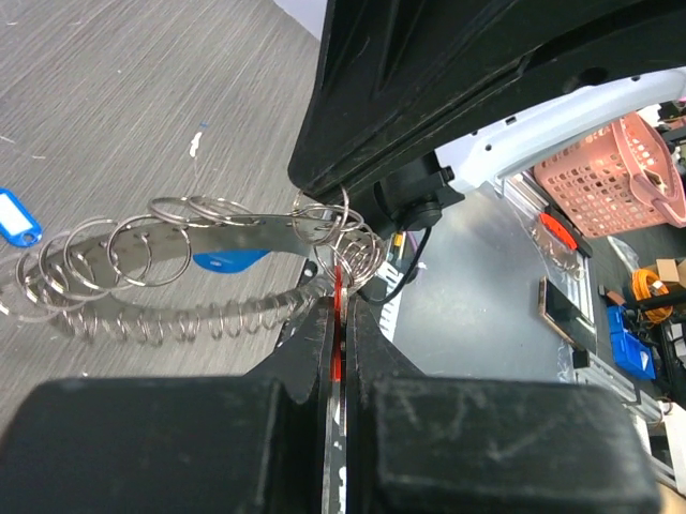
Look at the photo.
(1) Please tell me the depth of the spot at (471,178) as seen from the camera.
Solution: 14.4 inches
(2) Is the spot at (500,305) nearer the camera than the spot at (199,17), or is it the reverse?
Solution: the spot at (199,17)
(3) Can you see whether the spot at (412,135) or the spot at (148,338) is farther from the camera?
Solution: the spot at (148,338)
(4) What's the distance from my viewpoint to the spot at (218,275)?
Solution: 14.9 inches
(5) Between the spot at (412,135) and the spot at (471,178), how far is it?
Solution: 10.8 inches
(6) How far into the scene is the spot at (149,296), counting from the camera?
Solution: 13.3 inches
